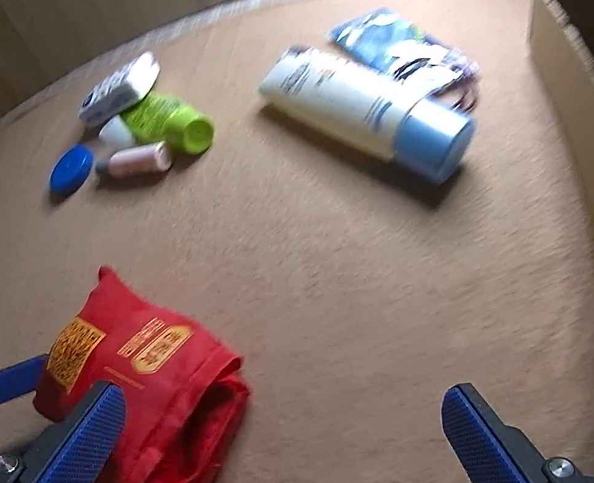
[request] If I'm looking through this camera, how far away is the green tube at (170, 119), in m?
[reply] Approximately 0.254 metres.
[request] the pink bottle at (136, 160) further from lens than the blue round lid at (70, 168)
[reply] No.
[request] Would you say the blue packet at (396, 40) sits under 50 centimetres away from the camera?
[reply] Yes.
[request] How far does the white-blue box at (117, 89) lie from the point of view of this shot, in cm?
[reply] Approximately 28.6 centimetres.
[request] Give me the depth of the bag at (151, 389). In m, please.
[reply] Approximately 0.146 metres.
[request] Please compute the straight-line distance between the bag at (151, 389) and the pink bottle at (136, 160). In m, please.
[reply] Approximately 0.175 metres.
